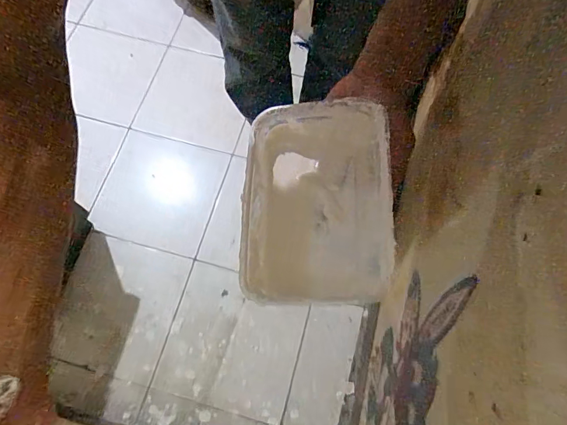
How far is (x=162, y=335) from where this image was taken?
899 mm

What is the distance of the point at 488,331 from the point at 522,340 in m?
0.06

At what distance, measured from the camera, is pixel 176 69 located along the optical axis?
1174mm

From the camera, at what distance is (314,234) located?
0.34 m

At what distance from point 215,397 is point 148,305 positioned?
0.842 feet

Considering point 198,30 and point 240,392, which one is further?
point 198,30

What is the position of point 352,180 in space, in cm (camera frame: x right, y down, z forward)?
(6.1, -2.9, 35.4)

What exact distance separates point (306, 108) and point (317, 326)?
654 millimetres

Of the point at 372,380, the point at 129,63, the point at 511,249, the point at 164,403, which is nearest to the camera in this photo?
the point at 511,249

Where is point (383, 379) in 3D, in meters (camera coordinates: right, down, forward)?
(0.170, 0.284, 0.681)

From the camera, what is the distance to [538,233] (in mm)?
331

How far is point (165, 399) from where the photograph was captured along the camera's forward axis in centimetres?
84.8

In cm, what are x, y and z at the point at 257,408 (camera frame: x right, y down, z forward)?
(-5.5, 41.7, 85.2)

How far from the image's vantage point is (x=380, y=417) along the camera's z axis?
645mm

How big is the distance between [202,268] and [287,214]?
644 millimetres

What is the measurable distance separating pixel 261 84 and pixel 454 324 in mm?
502

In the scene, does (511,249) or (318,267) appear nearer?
(318,267)

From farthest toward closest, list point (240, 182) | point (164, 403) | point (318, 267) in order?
1. point (240, 182)
2. point (164, 403)
3. point (318, 267)

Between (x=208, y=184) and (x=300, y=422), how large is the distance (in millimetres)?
597

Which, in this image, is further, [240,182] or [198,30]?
[198,30]

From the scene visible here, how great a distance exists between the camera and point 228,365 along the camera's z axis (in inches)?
34.46

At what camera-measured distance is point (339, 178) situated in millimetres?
357

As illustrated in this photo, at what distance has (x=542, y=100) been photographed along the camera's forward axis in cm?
36.3
